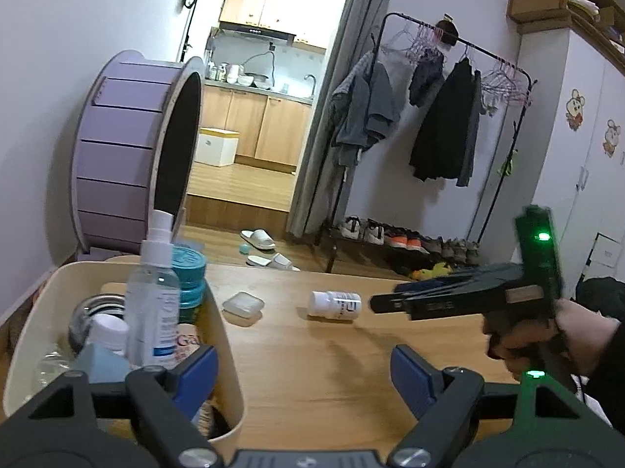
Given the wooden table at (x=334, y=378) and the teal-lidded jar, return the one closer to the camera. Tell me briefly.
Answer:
The teal-lidded jar, I think.
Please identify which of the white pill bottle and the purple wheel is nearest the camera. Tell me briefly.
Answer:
The white pill bottle sits closer.
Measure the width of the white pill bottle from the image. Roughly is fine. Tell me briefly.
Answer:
It measures about 35 mm.
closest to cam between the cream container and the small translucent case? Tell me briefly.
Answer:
That's the cream container.
